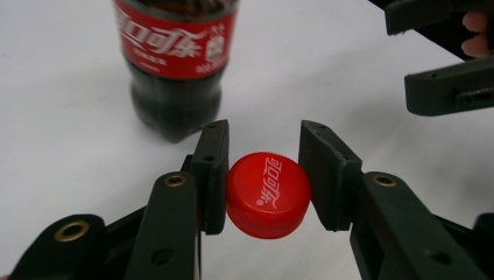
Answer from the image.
**Question:** What would you say the width of the red bottle cap is, in mm?
**Answer:** 29mm

**Question:** Distance of the red bottle cap from the lens, in mm?
**Answer:** 86mm

